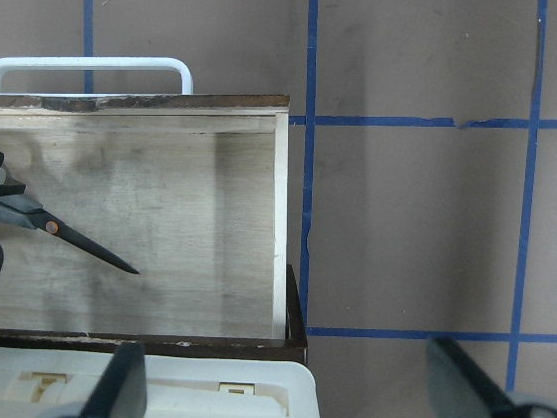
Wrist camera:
Report the distance the scissors seen at 19,209 lies ahead of the fingertips along the gripper's heading. Roughly is fine.

approximately 21 centimetres

Say whether the scissors seen at 19,209 is left of the gripper.

yep

